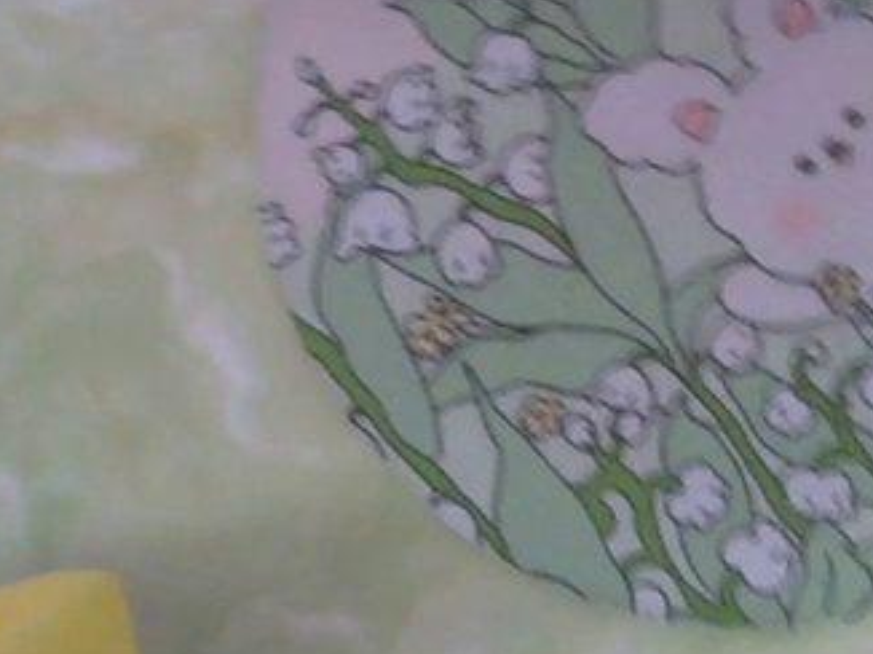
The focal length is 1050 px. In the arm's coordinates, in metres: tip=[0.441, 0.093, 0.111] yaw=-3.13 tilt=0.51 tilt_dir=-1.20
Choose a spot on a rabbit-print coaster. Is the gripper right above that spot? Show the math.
Rabbit-print coaster: pixel (785, 105)
Where the gripper would land: (656, 425)
Offset right in the picture ~ 0.024 m
Offset up in the picture ~ 0.056 m
Picture right, in the arm's axes = (cos(yaw), sin(yaw)) = (cos(-3.13), sin(-3.13)) = (-1.000, -0.012)
Picture up, in the arm's axes = (-sin(yaw), cos(yaw)) = (0.012, -1.000)
Move = offset right * picture right + offset up * picture up = 0.024 * (-1.000, -0.012) + 0.056 * (0.012, -1.000) = (-0.023, -0.056) m
Target = tip + move = (0.441, 0.093) + (-0.023, -0.056) = (0.418, 0.037) m
Distance to move = sqrt((-0.023)**2 + (-0.056)**2) = 0.061 m
Lined up (within 0.02 m)? 0.061 >= 0.02, so no
